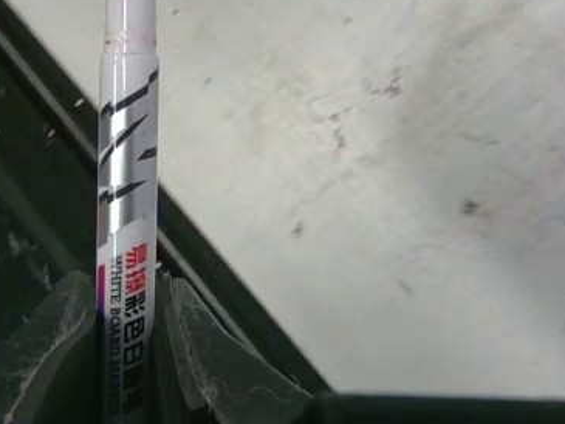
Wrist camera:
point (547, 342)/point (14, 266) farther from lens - point (14, 266)
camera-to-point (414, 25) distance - 27.3 cm
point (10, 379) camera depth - 7.7 cm
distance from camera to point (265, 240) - 31.0 cm
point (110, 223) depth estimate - 10.9 cm
